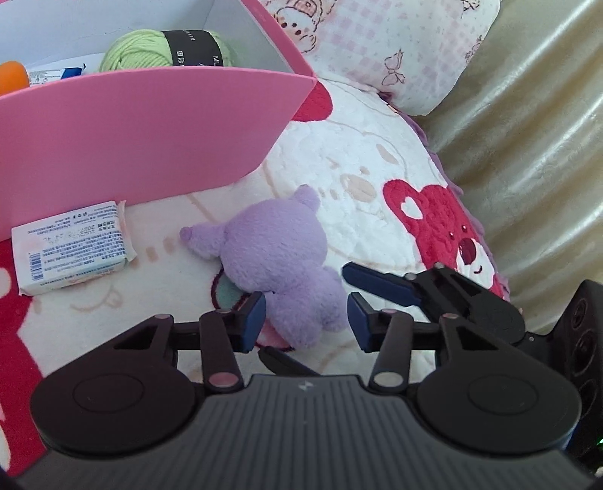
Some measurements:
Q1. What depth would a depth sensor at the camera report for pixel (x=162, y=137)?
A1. Close to 12.9 cm.

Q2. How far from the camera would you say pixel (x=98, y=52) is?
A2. 19.4 cm.

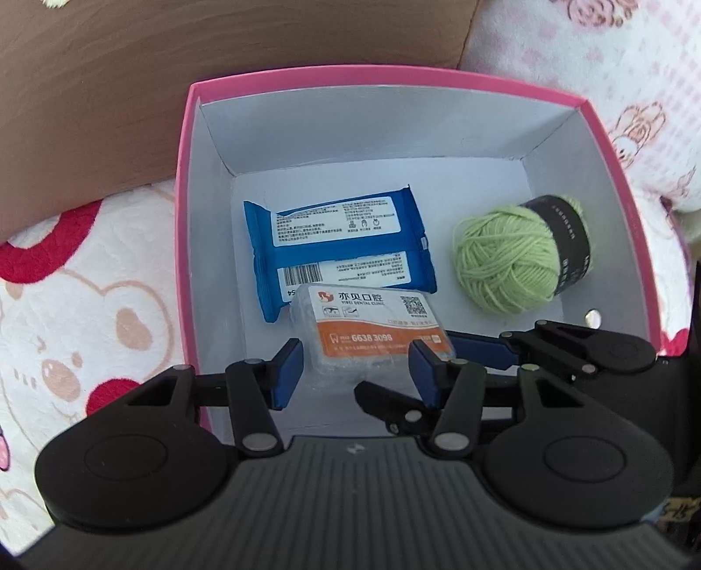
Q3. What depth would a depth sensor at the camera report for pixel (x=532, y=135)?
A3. Close to 24.1 cm.

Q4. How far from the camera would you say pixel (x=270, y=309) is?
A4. 20.3 cm.

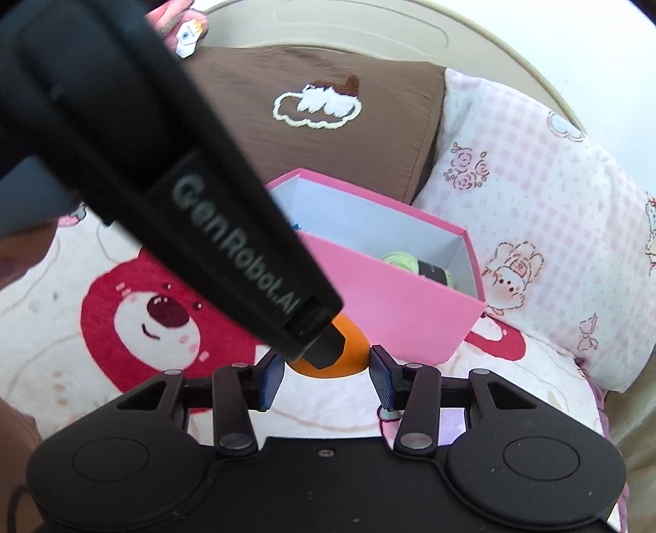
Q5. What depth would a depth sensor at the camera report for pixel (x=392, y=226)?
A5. Close to 47.5 cm.

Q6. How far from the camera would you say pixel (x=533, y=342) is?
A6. 44.1 cm.

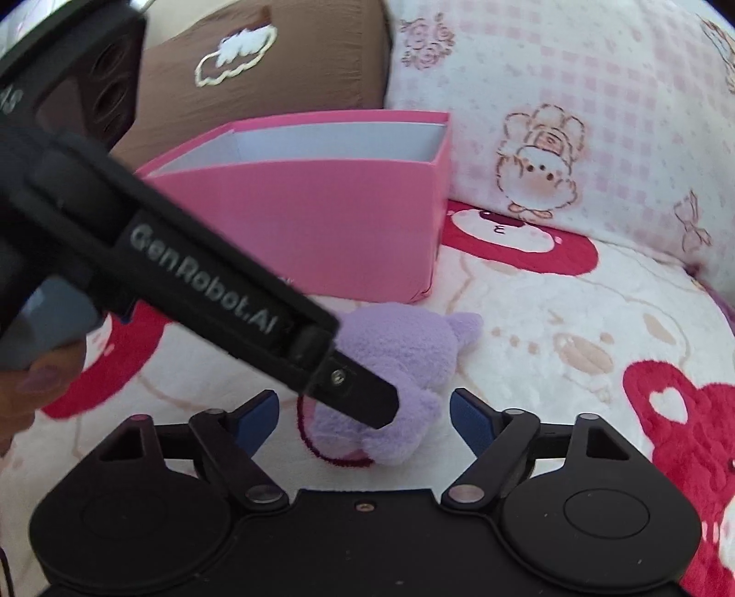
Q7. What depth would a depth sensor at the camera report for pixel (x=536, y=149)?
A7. Close to 30.9 cm.

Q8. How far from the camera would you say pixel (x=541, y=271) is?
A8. 28.0 cm.

